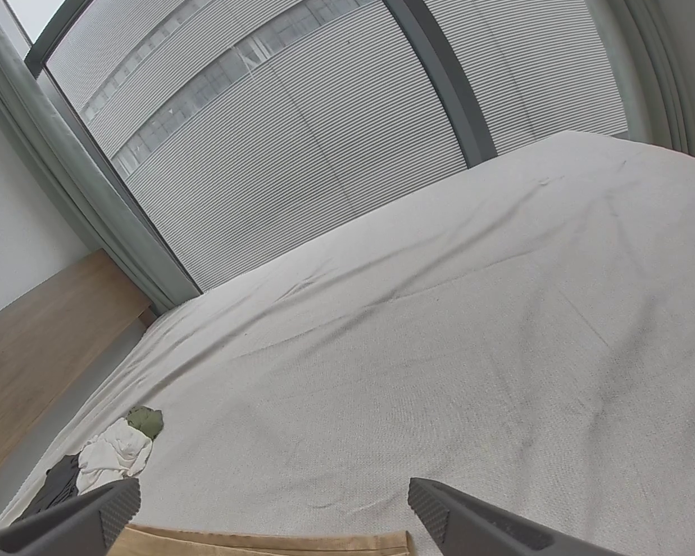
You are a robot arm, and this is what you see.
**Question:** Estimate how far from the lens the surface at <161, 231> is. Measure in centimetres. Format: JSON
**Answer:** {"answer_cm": 122.3}

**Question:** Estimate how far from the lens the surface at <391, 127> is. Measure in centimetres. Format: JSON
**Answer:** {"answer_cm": 110.4}

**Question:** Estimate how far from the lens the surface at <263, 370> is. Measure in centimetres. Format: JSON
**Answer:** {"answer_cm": 44.1}

